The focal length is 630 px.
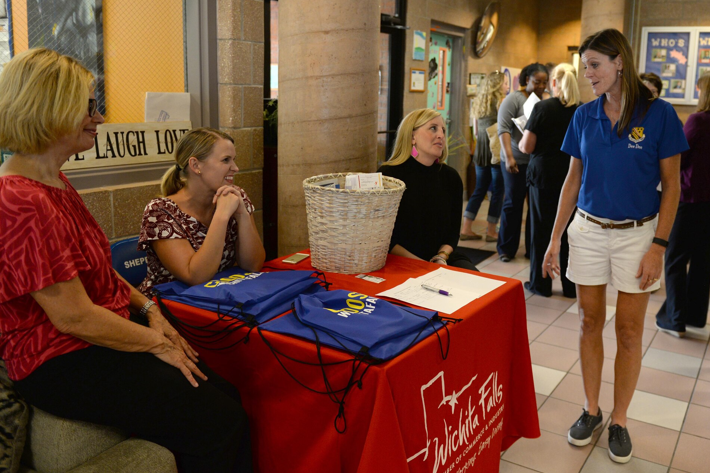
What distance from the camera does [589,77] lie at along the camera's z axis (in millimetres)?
2312

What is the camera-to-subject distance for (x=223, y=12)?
3095mm

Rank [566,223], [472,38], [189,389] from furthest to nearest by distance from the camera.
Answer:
[472,38], [566,223], [189,389]

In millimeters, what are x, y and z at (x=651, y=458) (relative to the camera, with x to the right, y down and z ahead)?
(1157, 866, 2439)

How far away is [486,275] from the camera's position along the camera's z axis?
217cm

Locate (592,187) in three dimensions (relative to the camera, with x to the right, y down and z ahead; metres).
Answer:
(0.88, -0.18, 2.31)

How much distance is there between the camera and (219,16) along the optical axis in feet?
10.2

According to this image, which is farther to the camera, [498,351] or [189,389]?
[498,351]

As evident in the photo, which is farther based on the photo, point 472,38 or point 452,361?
point 472,38

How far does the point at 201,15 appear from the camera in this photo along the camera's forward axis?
3.08 meters

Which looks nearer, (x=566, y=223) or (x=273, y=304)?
(x=273, y=304)

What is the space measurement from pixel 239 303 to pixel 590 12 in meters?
7.67

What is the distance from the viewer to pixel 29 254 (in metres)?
1.36

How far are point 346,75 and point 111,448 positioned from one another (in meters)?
1.93

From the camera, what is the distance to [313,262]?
219 centimetres

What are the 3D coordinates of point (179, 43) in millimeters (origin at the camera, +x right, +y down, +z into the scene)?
(-871, -958, 3125)

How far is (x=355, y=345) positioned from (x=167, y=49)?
217cm

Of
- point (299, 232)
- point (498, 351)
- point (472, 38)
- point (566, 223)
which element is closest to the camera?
point (498, 351)

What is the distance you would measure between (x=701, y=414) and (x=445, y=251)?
4.58 ft

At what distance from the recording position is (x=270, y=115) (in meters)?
3.80

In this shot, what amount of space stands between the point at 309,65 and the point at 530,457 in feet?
6.33

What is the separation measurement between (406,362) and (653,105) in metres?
1.39

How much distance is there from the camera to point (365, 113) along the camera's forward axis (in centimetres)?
302
